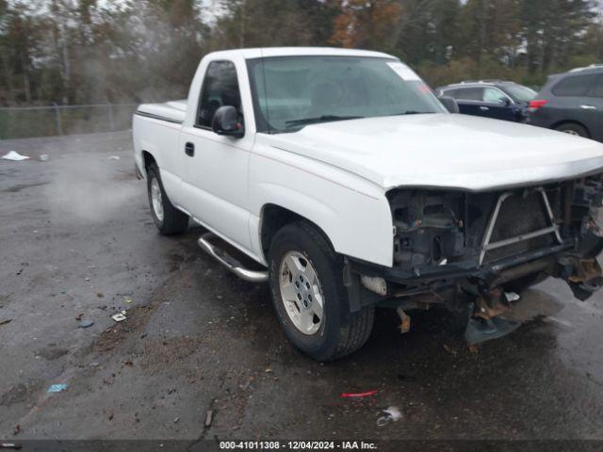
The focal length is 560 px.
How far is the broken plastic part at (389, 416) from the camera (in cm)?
317.8
